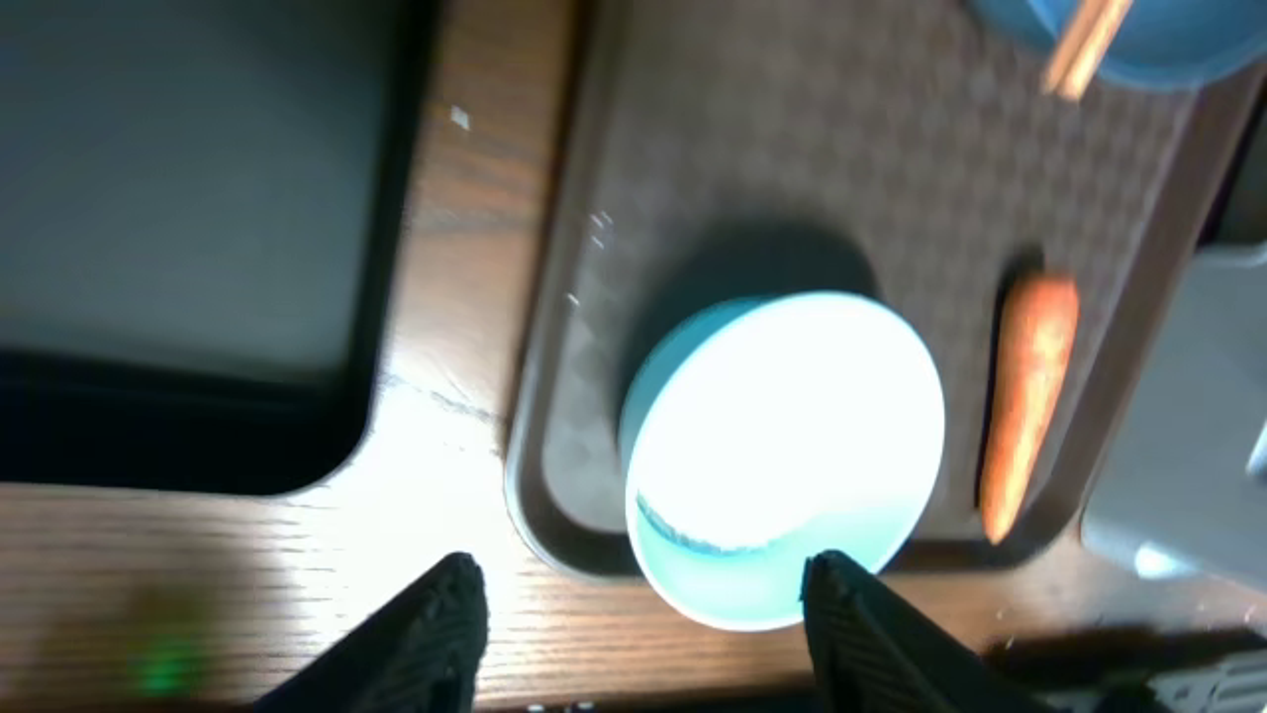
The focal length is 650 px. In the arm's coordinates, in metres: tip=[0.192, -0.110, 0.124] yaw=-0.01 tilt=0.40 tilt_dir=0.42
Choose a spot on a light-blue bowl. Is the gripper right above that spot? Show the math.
Light-blue bowl: at (1184, 40)
Going straight down, the gripper lands at: (490, 348)
Gap right in the image ≈ 0.249 m
Gap up in the image ≈ 0.105 m
Image right, in the arm's axes = (cos(yaw), sin(yaw)) = (cos(-0.01), sin(-0.01)) = (1.000, -0.010)
Image up, in the arm's axes = (-sin(yaw), cos(yaw)) = (0.010, 1.000)
Move = gap right × image right + gap up × image up = 0.249 × (1.000, -0.010) + 0.105 × (0.010, 1.000) = (0.250, 0.103) m
Target = tip + move = (0.192, -0.110) + (0.250, 0.103) = (0.442, -0.007) m
Distance to move = √(0.250² + 0.103²) = 0.270 m
Lined up (within 0.02 m)? 0.270 ≥ 0.02, so no
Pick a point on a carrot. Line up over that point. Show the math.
Carrot: at (1040, 307)
Going straight down, the gripper lands at: (490, 348)
Gap right in the image ≈ 0.221 m
Gap up in the image ≈ 0.004 m
Image right, in the arm's axes = (cos(yaw), sin(yaw)) = (cos(-0.01), sin(-0.01)) = (1.000, -0.010)
Image up, in the arm's axes = (-sin(yaw), cos(yaw)) = (0.010, 1.000)
Move = gap right × image right + gap up × image up = 0.221 × (1.000, -0.010) + 0.004 × (0.010, 1.000) = (0.221, 0.002) m
Target = tip + move = (0.192, -0.110) + (0.221, 0.002) = (0.413, -0.108) m
Distance to move = √(0.221² + 0.002²) = 0.221 m
Lined up before the move (within 0.02 m)? 0.221 ≥ 0.02, so no
